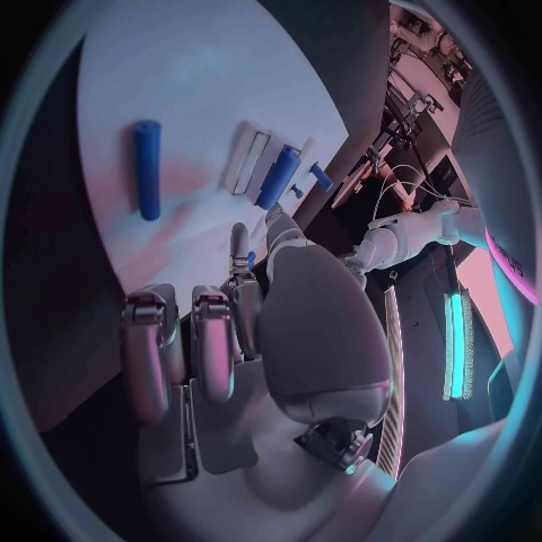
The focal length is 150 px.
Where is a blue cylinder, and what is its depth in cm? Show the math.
Pixel: (279, 176)
Edge pixels: (260, 207), (294, 151)
Size in the image = sqrt((294 - 260)^2 + (207 - 151)^2) = 66 px
Actual size ≈ 6.2 cm
Distance = focal length * actual size / size in the image = 150 * 6.2 / 66 = 14.1 cm
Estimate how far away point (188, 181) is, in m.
0.103
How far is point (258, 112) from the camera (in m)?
0.098
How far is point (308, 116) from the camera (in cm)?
13.9
